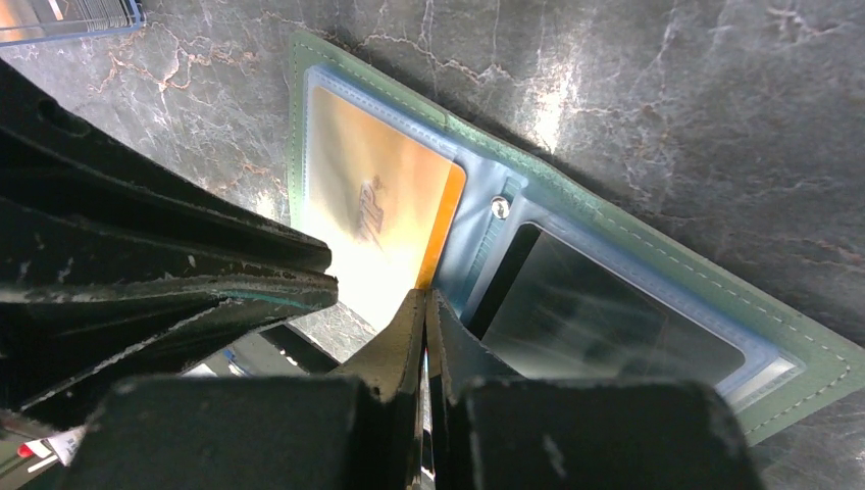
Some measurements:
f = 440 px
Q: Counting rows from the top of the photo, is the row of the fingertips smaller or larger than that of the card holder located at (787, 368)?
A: The row number is smaller for the fingertips.
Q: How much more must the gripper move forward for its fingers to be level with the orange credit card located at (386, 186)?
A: 1.9 cm or so.
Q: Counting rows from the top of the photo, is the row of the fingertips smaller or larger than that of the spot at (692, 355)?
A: The row number is smaller for the fingertips.
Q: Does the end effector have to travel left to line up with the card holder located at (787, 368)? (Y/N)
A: N
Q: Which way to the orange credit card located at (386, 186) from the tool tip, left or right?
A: The orange credit card located at (386, 186)? left.
